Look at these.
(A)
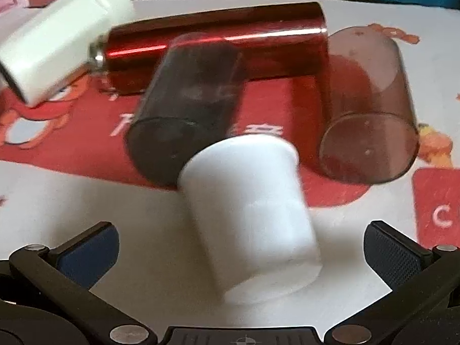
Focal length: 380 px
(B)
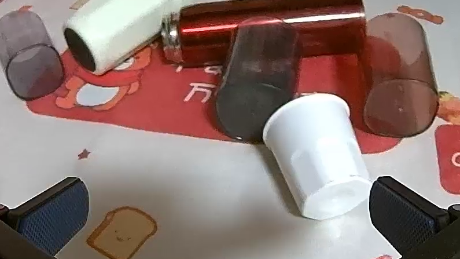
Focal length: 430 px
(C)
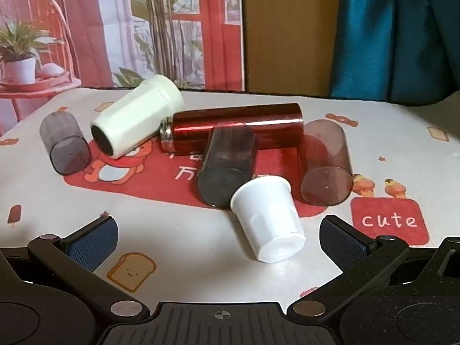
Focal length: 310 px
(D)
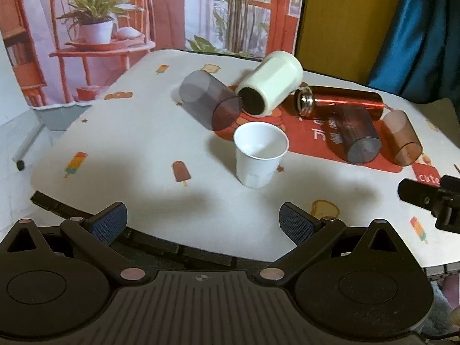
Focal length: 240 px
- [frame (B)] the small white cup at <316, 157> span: 8.6 cm
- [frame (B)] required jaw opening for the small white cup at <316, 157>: 5.5 cm
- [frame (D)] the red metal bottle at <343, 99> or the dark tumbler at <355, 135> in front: The dark tumbler
